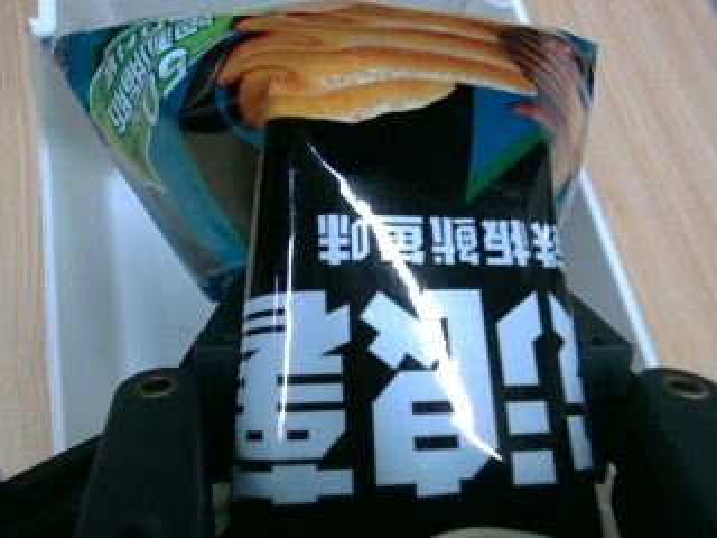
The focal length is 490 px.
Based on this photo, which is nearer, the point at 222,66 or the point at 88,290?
the point at 222,66

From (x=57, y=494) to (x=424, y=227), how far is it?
0.063 metres

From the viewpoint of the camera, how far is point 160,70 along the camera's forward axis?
0.082 metres

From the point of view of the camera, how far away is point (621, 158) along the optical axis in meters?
0.315

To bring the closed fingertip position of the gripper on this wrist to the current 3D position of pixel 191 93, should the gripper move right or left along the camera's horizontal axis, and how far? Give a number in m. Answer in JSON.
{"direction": "left", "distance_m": 0.033}

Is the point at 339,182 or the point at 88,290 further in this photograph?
the point at 88,290

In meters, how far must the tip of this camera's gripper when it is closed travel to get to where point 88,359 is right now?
0.143

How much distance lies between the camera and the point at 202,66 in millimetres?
77

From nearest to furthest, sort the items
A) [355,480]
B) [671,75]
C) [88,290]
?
1. [355,480]
2. [88,290]
3. [671,75]

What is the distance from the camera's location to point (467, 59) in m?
0.076

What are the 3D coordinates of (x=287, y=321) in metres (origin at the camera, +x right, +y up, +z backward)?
(-0.010, -0.007, -0.065)

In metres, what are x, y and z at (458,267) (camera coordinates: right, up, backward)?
(0.014, 0.000, -0.069)

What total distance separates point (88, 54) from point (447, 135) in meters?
0.074

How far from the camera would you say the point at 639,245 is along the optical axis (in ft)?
0.971

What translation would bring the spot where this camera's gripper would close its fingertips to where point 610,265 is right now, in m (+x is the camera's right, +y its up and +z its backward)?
(0.088, 0.008, -0.071)

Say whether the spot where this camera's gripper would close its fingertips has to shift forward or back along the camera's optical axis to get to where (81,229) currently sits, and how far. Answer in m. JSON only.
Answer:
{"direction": "forward", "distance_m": 0.093}

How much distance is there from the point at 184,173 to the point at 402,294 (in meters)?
0.046

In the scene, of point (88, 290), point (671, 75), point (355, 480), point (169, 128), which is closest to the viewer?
point (355, 480)

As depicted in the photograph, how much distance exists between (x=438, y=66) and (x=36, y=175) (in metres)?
0.215

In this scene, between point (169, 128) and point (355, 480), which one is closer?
point (355, 480)

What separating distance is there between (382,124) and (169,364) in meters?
0.173

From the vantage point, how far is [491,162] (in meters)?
0.073

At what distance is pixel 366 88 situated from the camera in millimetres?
72

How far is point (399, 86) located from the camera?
0.073 m

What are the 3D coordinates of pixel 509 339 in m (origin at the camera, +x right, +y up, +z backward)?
(0.021, -0.010, -0.068)

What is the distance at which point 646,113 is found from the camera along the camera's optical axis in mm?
334

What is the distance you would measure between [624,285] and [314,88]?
15.7cm
